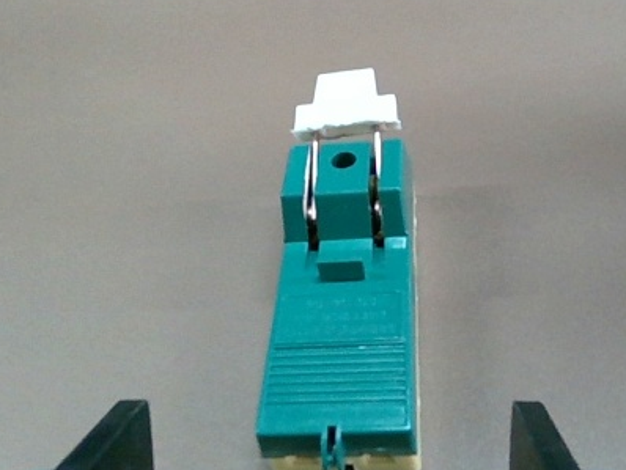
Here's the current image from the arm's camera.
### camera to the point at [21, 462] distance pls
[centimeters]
20.8 centimeters

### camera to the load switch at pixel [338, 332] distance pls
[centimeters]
18.2 centimeters

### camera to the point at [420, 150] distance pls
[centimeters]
27.9 centimeters

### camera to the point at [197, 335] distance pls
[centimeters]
23.0 centimeters

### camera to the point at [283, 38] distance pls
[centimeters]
37.1 centimeters

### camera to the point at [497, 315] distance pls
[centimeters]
21.0 centimeters

